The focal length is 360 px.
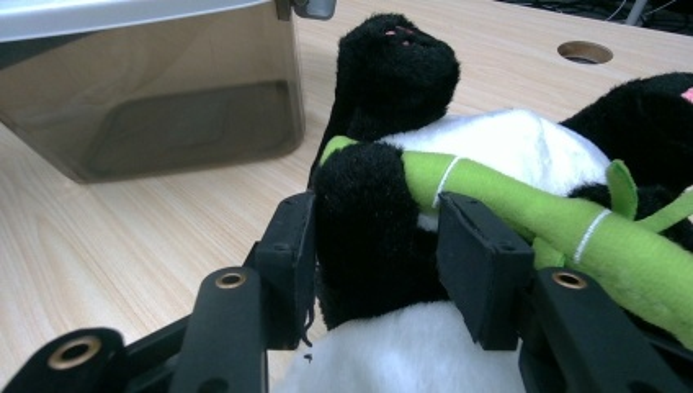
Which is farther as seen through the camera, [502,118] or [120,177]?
[120,177]

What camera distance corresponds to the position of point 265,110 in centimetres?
25.0

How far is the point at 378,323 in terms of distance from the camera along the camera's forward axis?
92 millimetres

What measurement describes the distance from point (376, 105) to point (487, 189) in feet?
0.198

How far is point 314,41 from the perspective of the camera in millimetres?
424

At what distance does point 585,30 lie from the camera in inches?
15.44

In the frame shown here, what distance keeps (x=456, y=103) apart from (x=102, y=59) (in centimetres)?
26.5

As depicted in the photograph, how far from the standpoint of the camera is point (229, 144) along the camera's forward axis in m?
0.268

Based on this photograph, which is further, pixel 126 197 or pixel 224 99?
pixel 126 197

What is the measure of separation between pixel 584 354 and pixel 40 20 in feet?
0.837

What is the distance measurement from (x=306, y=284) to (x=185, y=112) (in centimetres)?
20.3

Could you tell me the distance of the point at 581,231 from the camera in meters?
0.074

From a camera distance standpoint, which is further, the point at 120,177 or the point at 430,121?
the point at 120,177

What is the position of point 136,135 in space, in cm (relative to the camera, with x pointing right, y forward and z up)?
(-14.7, 24.8, 4.3)

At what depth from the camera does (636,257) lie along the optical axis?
0.070 metres

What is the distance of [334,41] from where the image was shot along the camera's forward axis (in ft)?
1.380

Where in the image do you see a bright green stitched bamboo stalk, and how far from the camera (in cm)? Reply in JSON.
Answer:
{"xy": [540, 215], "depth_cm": 8.0}

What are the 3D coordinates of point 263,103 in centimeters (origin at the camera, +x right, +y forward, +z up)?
(-5.7, 24.6, 6.4)
